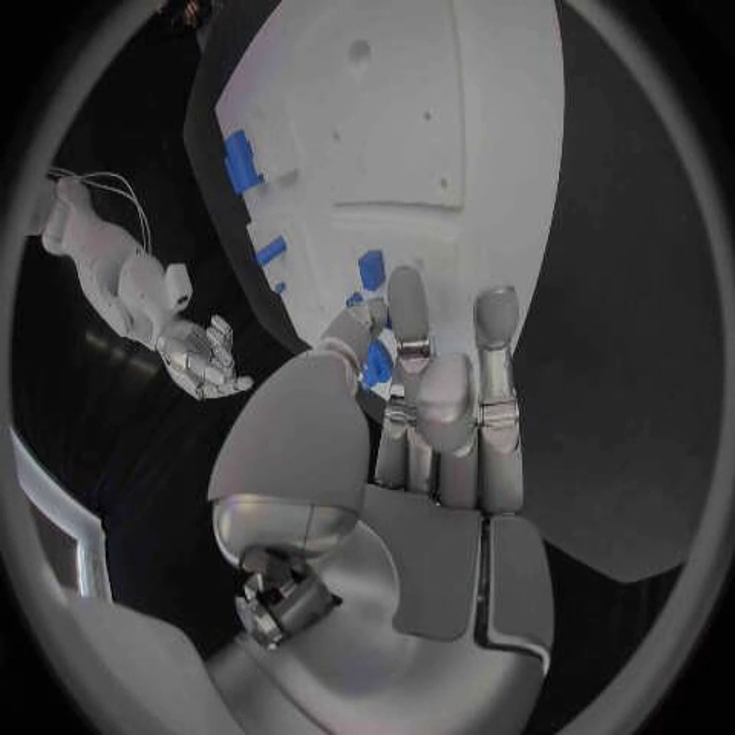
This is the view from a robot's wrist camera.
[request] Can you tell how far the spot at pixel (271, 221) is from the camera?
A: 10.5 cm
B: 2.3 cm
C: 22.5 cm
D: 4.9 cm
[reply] C
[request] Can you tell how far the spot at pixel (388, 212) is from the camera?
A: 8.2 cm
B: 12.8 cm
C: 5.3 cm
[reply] B
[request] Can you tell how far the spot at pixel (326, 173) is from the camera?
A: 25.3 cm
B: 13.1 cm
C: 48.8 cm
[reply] B
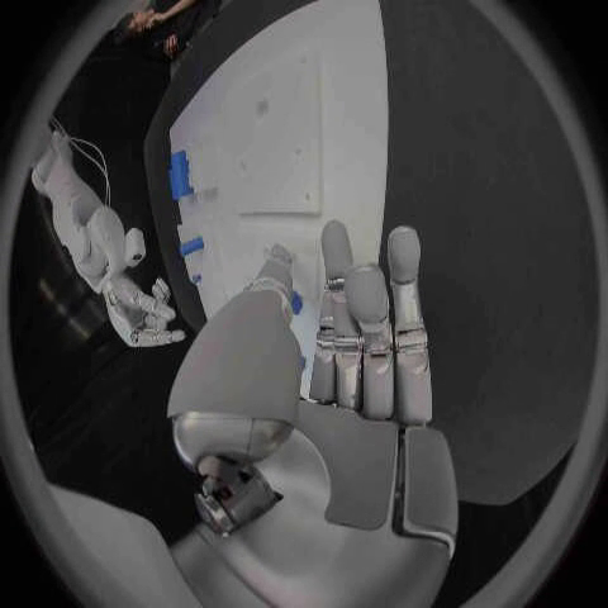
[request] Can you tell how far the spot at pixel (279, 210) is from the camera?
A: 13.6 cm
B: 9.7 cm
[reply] A
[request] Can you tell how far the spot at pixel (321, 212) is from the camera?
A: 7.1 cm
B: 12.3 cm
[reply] B
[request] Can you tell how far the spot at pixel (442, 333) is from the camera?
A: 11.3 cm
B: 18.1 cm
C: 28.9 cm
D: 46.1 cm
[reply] A
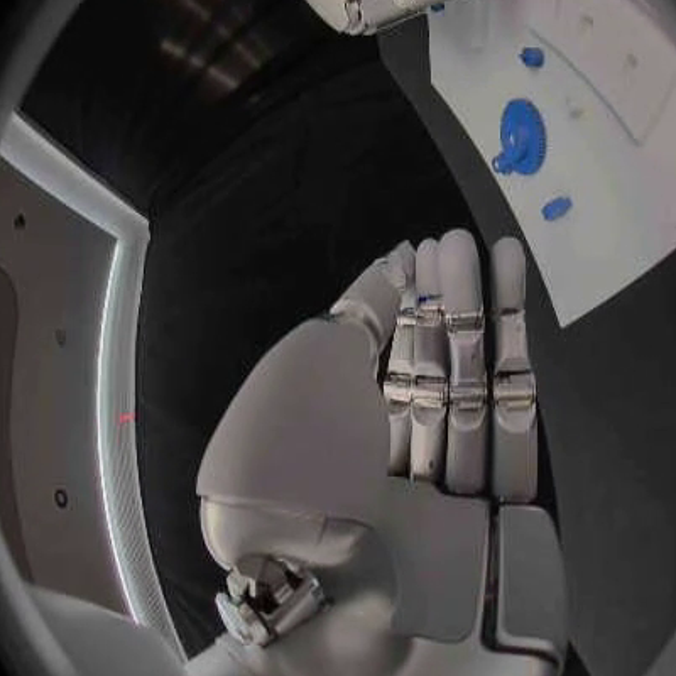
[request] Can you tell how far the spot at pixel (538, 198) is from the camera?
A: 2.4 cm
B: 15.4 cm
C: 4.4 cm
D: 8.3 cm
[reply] B
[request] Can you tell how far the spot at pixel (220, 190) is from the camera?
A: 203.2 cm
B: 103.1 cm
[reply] B
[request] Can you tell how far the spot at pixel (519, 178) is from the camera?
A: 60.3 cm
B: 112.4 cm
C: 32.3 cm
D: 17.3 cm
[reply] D
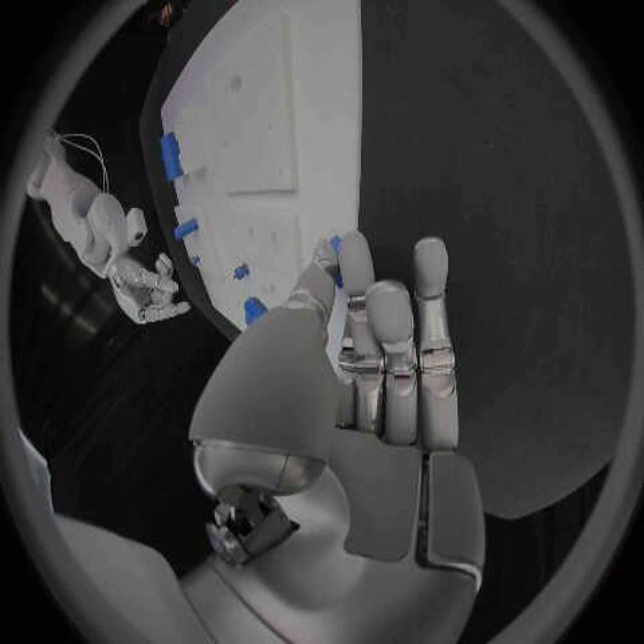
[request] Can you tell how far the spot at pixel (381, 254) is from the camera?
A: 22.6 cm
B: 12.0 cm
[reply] B
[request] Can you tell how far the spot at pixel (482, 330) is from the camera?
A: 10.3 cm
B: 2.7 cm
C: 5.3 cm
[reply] A
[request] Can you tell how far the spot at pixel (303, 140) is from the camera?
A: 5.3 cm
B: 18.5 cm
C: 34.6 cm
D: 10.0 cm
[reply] D
